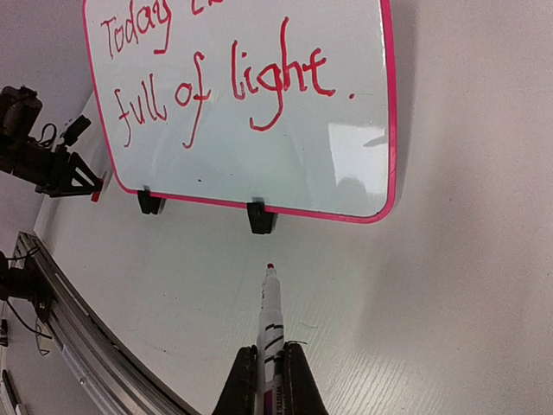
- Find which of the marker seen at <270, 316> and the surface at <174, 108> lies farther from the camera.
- the surface at <174, 108>
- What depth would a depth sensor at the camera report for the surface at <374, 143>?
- 207 millimeters
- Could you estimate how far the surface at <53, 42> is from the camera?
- 517 millimeters
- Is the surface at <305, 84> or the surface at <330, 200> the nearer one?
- the surface at <305, 84>
